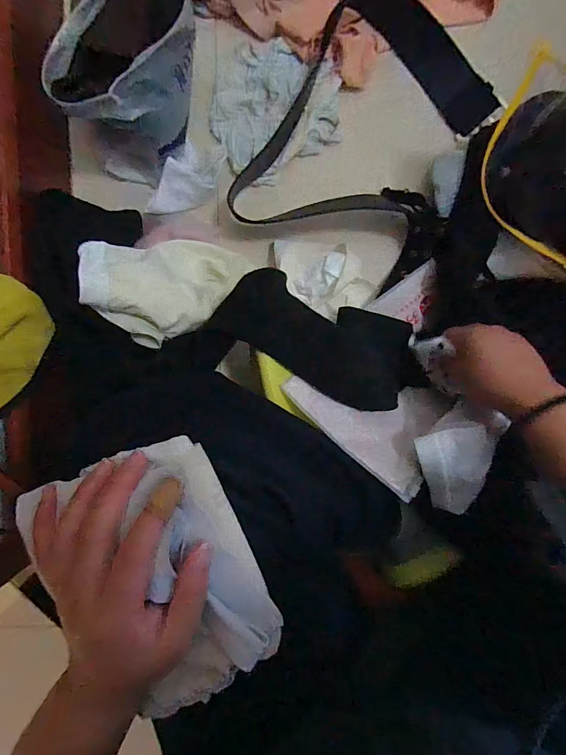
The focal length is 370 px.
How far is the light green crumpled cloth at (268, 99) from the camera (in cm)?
44.6
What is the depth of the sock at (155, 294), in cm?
42.1
